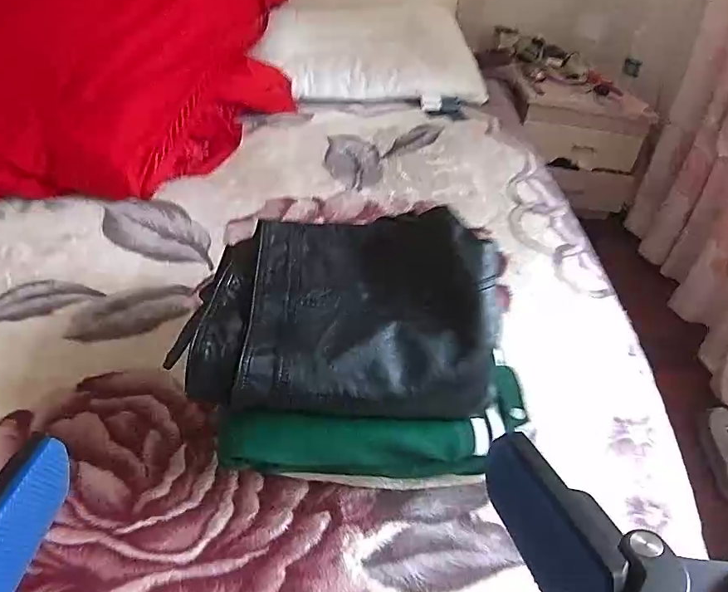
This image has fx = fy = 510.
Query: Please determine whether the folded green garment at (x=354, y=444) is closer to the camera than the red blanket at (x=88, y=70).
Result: Yes.
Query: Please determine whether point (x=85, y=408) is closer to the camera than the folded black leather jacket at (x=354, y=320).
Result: No.
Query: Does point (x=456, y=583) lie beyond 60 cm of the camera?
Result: No.
